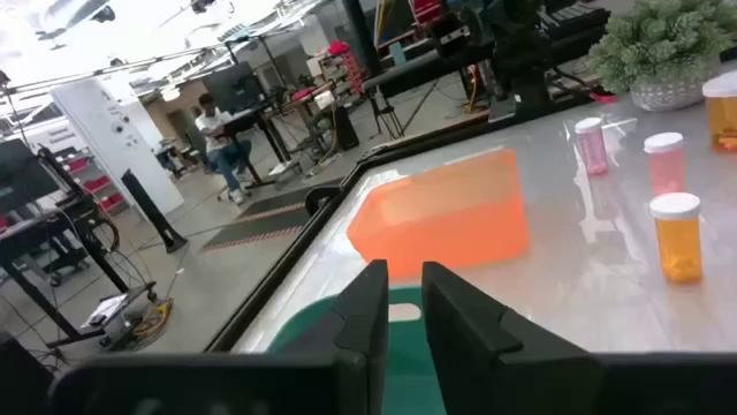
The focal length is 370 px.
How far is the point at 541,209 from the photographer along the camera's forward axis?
44.9 centimetres

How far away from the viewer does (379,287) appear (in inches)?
3.38

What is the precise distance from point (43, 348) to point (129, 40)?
3510mm

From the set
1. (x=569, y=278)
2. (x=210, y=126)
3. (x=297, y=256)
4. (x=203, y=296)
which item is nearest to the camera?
(x=569, y=278)

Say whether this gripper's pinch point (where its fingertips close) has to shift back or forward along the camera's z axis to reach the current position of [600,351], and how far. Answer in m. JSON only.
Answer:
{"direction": "forward", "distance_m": 0.156}

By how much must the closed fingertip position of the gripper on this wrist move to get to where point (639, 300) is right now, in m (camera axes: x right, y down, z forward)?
(0.199, 0.051, 0.179)

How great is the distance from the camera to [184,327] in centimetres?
223.0

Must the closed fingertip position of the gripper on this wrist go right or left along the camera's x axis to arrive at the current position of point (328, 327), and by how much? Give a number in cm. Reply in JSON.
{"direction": "left", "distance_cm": 1.8}

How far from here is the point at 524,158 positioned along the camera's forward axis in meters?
0.572

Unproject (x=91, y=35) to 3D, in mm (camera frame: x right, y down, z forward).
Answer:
(-3181, -1995, 4185)

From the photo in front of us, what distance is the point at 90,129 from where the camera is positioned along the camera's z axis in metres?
4.030

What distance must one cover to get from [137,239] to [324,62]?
9.704ft

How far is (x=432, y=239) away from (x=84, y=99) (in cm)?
501.2

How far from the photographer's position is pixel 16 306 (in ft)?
10.695

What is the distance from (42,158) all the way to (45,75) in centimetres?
183.4

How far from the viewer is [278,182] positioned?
13.520 ft

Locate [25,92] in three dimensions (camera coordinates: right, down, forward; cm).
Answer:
(-360.5, -123.2, 385.0)

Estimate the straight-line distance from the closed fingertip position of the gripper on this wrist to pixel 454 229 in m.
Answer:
0.285

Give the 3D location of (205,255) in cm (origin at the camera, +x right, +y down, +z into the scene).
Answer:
(-138.6, 36.8, 309.7)

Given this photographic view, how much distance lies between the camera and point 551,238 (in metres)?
0.396

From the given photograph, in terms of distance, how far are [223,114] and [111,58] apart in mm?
1670

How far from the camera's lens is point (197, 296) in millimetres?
2501

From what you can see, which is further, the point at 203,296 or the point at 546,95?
the point at 203,296

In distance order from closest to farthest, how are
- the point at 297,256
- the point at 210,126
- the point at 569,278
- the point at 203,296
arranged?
the point at 569,278, the point at 297,256, the point at 203,296, the point at 210,126

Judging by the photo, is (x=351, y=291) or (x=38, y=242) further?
(x=38, y=242)

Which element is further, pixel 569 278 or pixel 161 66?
pixel 161 66

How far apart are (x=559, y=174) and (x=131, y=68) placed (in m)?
5.356
